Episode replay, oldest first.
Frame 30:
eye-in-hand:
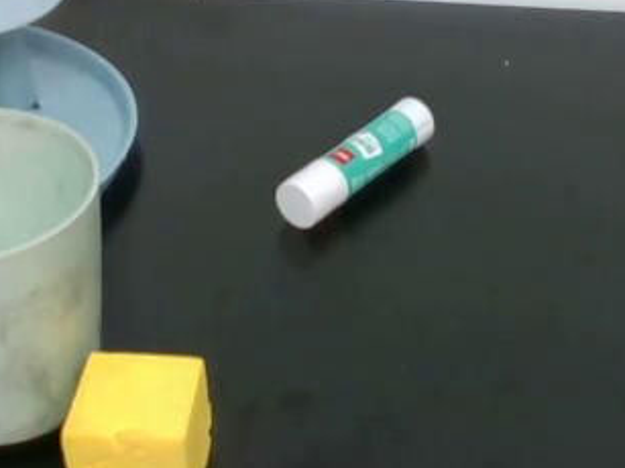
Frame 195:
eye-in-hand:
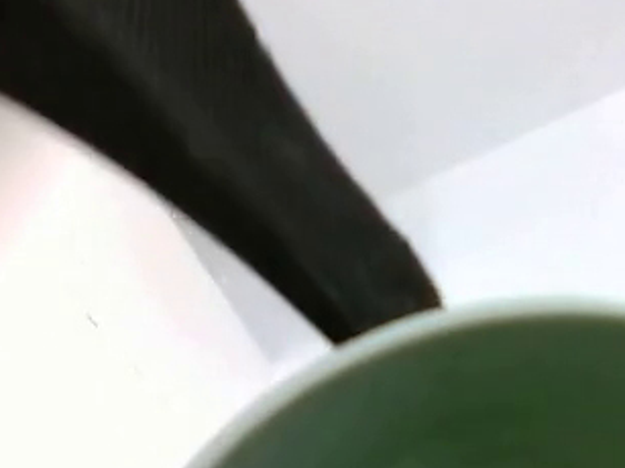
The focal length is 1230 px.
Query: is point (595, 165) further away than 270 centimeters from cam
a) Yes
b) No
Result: b) No
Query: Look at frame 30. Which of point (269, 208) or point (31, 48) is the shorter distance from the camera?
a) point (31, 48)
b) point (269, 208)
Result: b) point (269, 208)
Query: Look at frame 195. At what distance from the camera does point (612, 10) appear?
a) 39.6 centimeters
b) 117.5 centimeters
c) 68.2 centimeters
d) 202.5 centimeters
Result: b) 117.5 centimeters
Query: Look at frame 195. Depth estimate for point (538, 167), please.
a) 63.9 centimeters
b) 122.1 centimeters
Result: b) 122.1 centimeters
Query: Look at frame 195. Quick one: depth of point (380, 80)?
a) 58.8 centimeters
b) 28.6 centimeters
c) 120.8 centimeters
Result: c) 120.8 centimeters
